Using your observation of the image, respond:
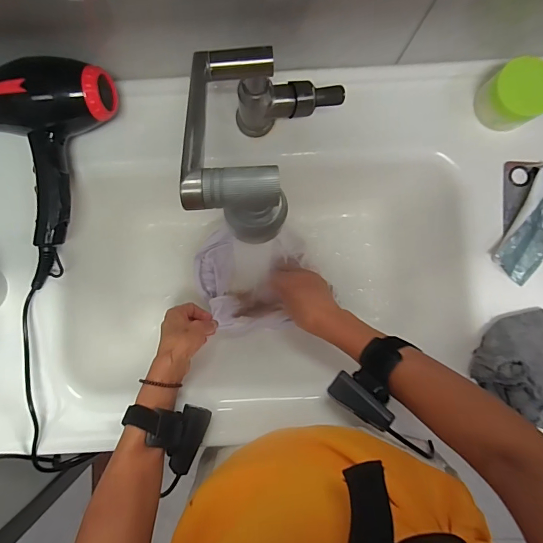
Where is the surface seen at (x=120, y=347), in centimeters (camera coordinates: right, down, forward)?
(-22.8, 11.2, 55.8)

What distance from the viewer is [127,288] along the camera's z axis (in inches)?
22.15

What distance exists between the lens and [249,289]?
0.597 m

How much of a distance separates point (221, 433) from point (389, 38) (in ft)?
1.667

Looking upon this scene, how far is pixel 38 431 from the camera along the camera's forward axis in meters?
0.449

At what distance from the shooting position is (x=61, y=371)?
480 mm

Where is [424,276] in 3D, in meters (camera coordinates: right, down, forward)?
(0.214, 0.006, 0.559)

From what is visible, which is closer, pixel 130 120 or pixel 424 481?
pixel 424 481

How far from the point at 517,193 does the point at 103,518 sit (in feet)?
1.875

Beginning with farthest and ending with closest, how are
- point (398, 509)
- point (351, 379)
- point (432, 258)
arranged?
point (432, 258), point (351, 379), point (398, 509)

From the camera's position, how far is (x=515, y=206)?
0.498m

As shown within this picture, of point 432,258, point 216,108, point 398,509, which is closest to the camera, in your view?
point 398,509

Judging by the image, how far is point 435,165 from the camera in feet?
1.693

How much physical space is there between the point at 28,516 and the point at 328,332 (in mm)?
584

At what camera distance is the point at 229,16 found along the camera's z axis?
0.455 meters

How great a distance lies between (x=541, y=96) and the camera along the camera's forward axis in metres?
0.452

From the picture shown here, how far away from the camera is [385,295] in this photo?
0.603 m

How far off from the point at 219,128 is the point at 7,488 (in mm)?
614

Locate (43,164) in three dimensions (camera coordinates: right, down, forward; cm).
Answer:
(-26.8, -12.6, 42.2)

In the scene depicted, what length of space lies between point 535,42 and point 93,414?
0.751 metres

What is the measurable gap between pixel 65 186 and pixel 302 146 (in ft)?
1.044

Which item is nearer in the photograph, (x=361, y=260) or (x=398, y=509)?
(x=398, y=509)

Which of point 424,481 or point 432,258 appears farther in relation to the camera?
point 432,258
